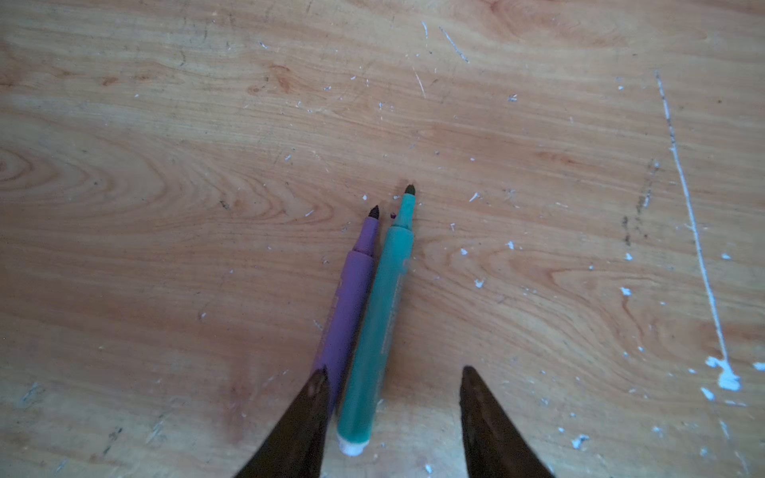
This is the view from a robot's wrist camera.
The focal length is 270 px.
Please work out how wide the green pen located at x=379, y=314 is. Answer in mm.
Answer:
About 15 mm.
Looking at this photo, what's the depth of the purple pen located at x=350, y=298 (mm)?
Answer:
Around 133 mm.
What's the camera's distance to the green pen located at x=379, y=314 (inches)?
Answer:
Somewhere near 5.1 in.
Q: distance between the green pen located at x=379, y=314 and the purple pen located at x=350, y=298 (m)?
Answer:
I get 0.016 m.
